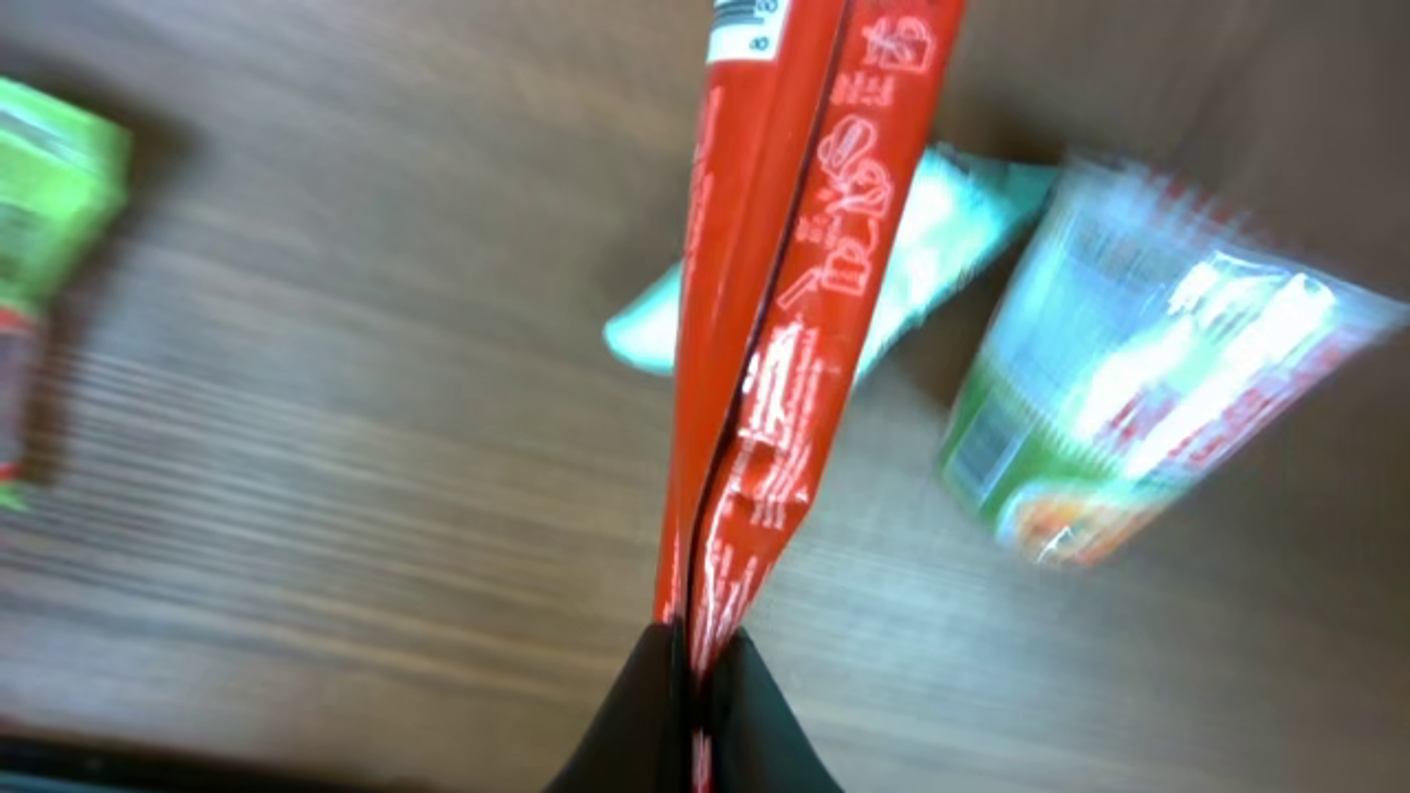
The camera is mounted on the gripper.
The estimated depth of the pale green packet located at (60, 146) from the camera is 204 mm.
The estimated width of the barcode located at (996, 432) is 17 mm.
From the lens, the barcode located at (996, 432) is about 225 mm away.
